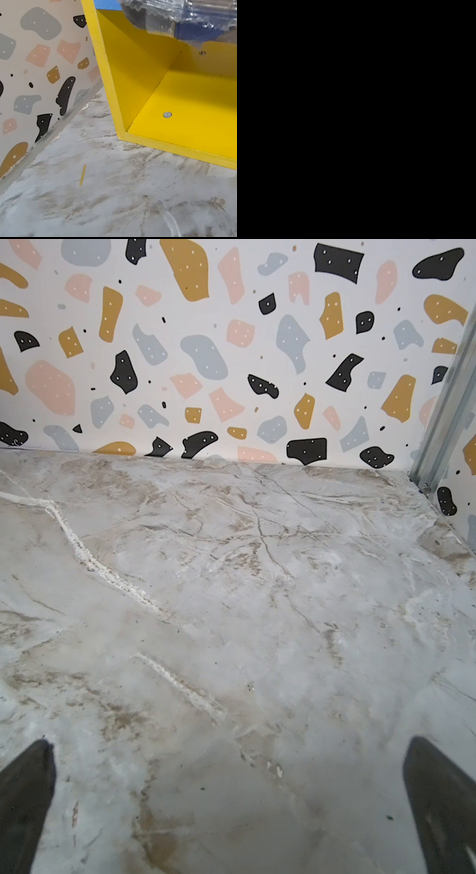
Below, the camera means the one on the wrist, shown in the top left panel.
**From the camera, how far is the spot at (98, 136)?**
Approximately 31.2 cm.

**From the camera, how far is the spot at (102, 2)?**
Approximately 20.9 cm.

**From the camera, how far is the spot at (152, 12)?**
Approximately 12.2 cm.

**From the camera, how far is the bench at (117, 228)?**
Approximately 22.9 cm.

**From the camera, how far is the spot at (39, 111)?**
Approximately 39.9 cm.

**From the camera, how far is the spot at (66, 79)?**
Approximately 43.0 cm.

